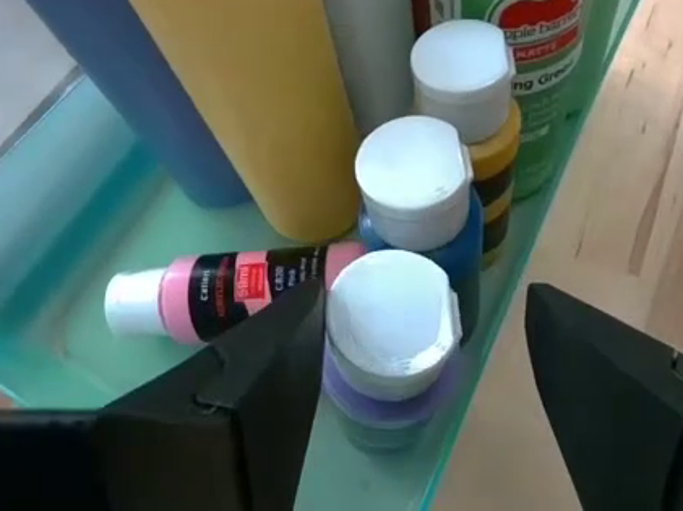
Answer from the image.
Question: sideways offset the purple bottle at (386, 352) vs gripper
In m, please. Just the number. Count right as positive.
Answer: -0.009

Question: How much approach distance remains between the fingertips and the pink-labelled bottle at (224, 281)? In m, please. Just the number.
Answer: 0.068

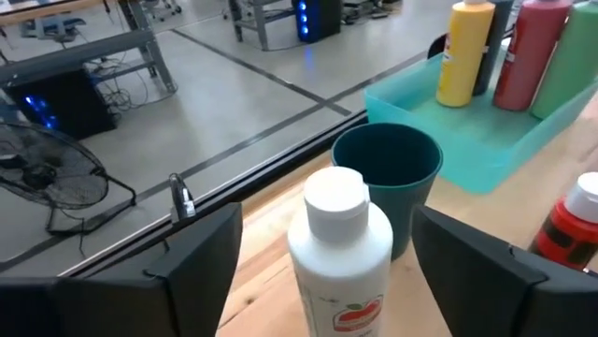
Question: sideways offset the translucent green rectangular tray at (486, 149) vs gripper
In m, please. Just the number. Count right as positive.
Answer: 0.161

Question: How much approach distance remains between the fingertips and the dark teal round cup at (388, 178)? In m, please. Just the number.
Answer: 0.162

